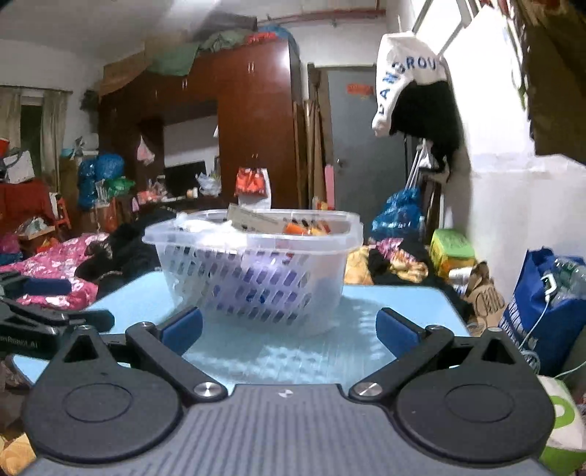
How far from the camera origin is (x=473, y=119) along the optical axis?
3.047 feet

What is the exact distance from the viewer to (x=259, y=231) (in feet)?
1.274

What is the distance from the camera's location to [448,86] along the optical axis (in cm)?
108.1

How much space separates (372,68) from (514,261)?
8.600 feet

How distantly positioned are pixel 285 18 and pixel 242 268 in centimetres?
332.9

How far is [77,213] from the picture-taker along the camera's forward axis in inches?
103.39

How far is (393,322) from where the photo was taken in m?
0.111

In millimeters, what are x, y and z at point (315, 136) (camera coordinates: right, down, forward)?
(254, -1116, 2662)

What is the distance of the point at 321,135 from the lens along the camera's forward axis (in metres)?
2.693

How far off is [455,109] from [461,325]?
49.73 inches

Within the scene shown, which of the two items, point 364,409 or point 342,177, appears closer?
point 364,409

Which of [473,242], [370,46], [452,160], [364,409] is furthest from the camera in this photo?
[370,46]

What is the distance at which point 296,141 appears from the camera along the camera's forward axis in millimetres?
2415

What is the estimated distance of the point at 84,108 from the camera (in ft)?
8.561

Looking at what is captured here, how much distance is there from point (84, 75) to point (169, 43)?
59.73 inches

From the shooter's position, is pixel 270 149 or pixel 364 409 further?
pixel 270 149

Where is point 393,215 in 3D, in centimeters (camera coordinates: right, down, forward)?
(62.1, -18.0, 157.2)

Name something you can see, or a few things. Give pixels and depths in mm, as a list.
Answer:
- box (256, 219): 393 mm
- table (293, 351): 296 mm
